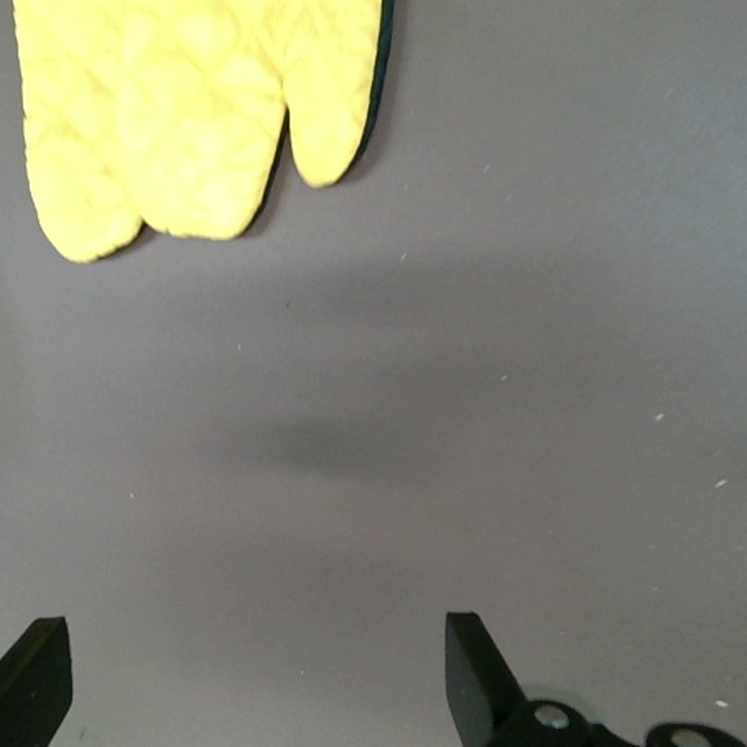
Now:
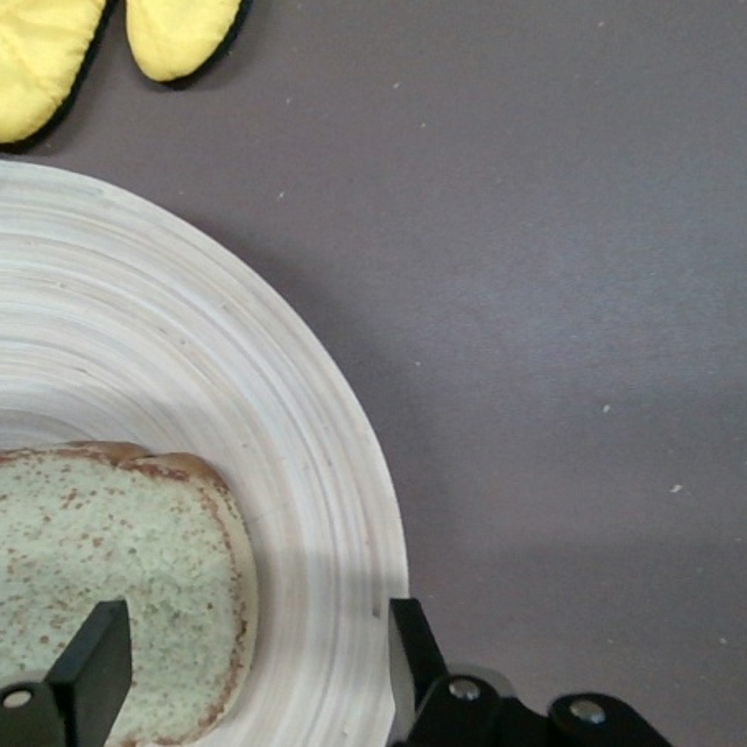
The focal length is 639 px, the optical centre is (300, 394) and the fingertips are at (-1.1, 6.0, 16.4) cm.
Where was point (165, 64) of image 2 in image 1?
[317, 179]
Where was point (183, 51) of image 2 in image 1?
[328, 170]
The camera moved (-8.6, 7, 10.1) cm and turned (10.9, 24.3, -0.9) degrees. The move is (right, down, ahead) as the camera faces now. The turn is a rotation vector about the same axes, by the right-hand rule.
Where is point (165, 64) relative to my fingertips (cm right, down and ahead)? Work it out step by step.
Match in image 1: (317, 179)
Lens distortion: small
Without the rotation = (317, 179) rotated by (-10.9, -24.3, 0.9) degrees = (40, 296)
Shift in y = 296 - 64 = 232 px
Pixels from centre = 296 - 394 = -98 px
Depth = (focal length * move down - pixels from centre * move ahead) / shift = (639 * 7 - (-98) * 10.1) / 232 = (4473 - (-989.8)) / 232 = 5462.8 / 232 = 23.5 cm
Right of the camera = (x - centre x) * depth / focal length = (165 - 300) * 23.5 / 639 = -5.0 cm
Down from the camera = (y - centre y) * depth / focal length = (64 - 394) * 23.5 / 639 = -12.1 cm
From the fingertips = (right, down, depth) - fingertips = (-5.0, -12.1, 23.5) - (-1.1, 6.0, 16.4) = (-3.9, -18.1, 7.1) cm
Between the fingers? no
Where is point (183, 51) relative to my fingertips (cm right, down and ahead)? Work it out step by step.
Match in image 1: (328, 170)
Lens distortion: small
Without the rotation = (328, 170) rotated by (-10.9, -24.3, 0.9) degrees = (52, 288)
Shift in y = 288 - 51 = 237 px
Pixels from centre = 288 - 394 = -106 px
Depth = (focal length * move down - pixels from centre * move ahead) / shift = (639 * 7 - (-106) * 10.1) / 237 = (4473 - (-1070.6)) / 237 = 5543.6 / 237 = 23.4 cm
Right of the camera = (x - centre x) * depth / focal length = (183 - 300) * 23.4 / 639 = -4.3 cm
Down from the camera = (y - centre y) * depth / focal length = (51 - 394) * 23.4 / 639 = -12.6 cm
From the fingertips = (right, down, depth) - fingertips = (-4.3, -12.6, 23.4) - (-1.1, 6.0, 16.4) = (-3.2, -18.6, 7.0) cm
Between the fingers? no
